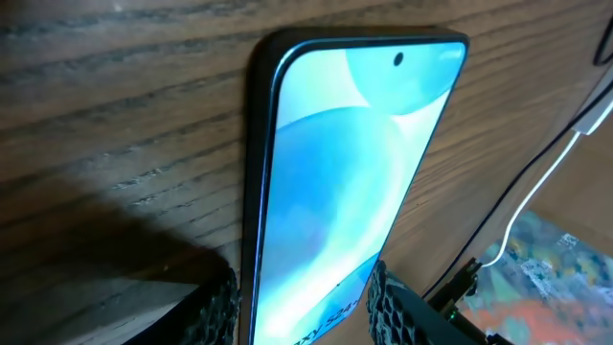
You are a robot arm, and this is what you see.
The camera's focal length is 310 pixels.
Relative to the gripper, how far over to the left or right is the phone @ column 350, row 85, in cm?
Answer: 1.1cm to the right
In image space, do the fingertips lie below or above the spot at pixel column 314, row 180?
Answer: below
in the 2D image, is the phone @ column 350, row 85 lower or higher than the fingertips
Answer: higher
